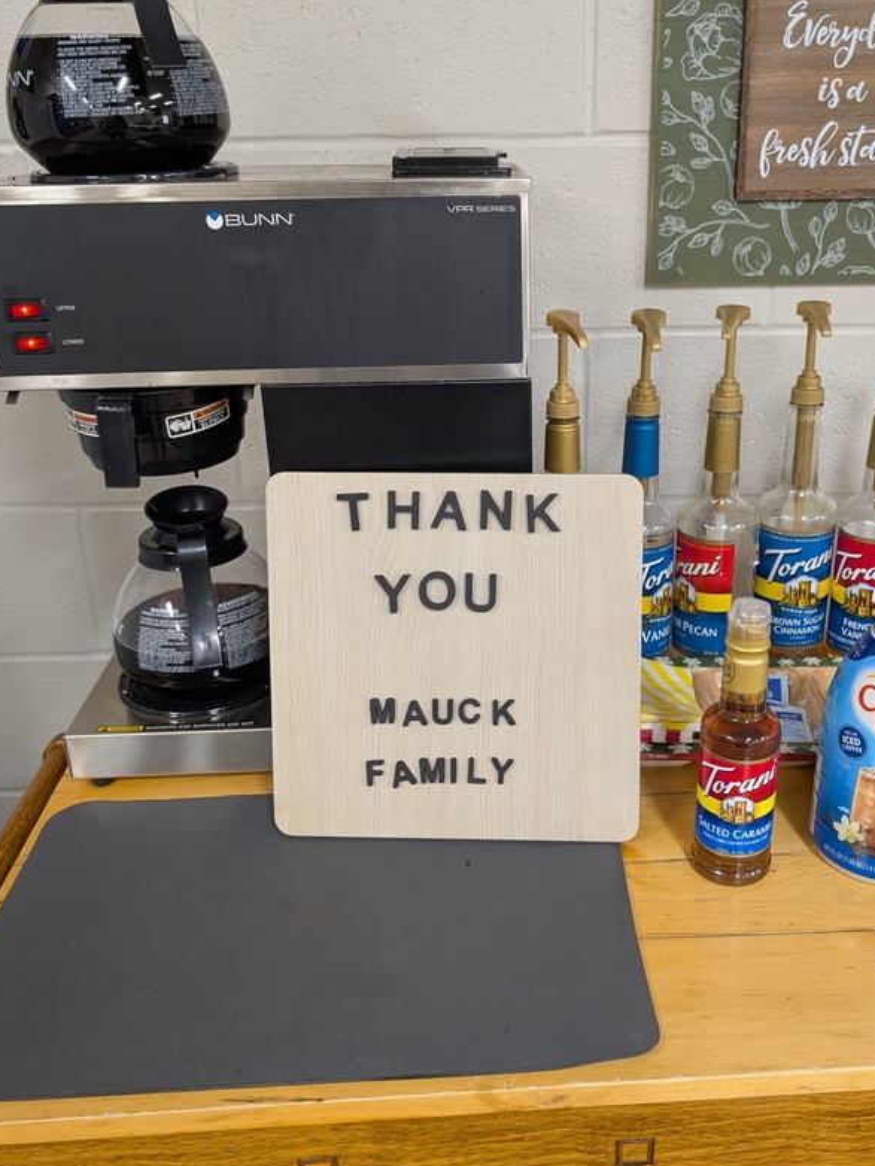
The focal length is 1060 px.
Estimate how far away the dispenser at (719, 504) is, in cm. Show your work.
Edge pixels: (737, 304), (704, 664)
True size: about 34.6 cm
Apparent size = sqrt((737 - 704)^2 + (664 - 304)^2) = 362 px
Depth = focal length * true size / apparent size = 1060 * 34.6 / 362 = 101.3 cm
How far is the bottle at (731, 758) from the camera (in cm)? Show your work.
Edge pixels: (751, 597), (729, 885)
True size: about 21.8 cm
Apparent size = sqrt((751 - 729)^2 + (885 - 597)^2) = 289 px
Depth = focal length * true size / apparent size = 1060 * 21.8 / 289 = 80.0 cm
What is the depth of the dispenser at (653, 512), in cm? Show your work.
Edge pixels: (642, 308), (658, 660)
True size: about 34.4 cm
Apparent size = sqrt((658 - 642)^2 + (660 - 308)^2) = 352 px
Depth = focal length * true size / apparent size = 1060 * 34.4 / 352 = 103.6 cm
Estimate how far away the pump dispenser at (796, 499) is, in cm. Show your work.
Edge pixels: (814, 300), (785, 659)
True size: about 35.3 cm
Apparent size = sqrt((814 - 785)^2 + (659 - 300)^2) = 360 px
Depth = focal length * true size / apparent size = 1060 * 35.3 / 360 = 103.9 cm
